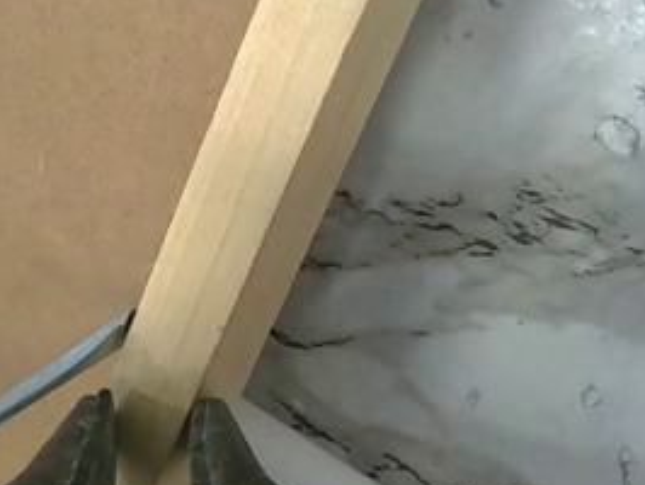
How far apart, point to point, are the spot at pixel (x=236, y=207) and the spot at pixel (x=394, y=120)?
a. 3 cm b. 2 cm
a
How far apart, point to point, are the spot at pixel (x=323, y=314) and the spot at pixel (x=500, y=343)?
a. 2 cm b. 5 cm c. 9 cm d. 3 cm
d
How far apart, point to point, are the spot at pixel (x=311, y=270) and the spot at pixel (x=95, y=263)?
a. 11 cm b. 5 cm c. 7 cm d. 3 cm
b
depth from camera for the spot at pixel (x=500, y=343)
a. 16 cm b. 24 cm
a
From where this photo was taken, how far away is the spot at pixel (x=95, y=263)?
a. 19 cm b. 12 cm
a
